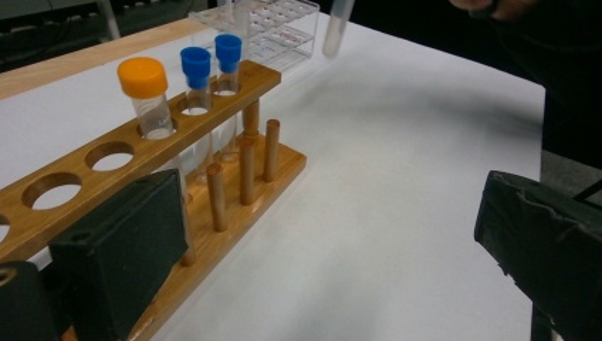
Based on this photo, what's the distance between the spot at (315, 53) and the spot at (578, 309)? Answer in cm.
46.2 cm

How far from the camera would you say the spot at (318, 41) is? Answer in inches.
19.9 in

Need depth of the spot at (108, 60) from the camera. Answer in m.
0.433 m

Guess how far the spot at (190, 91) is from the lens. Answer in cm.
18.1 cm

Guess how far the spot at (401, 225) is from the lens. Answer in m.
0.255 m

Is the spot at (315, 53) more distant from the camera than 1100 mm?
nope

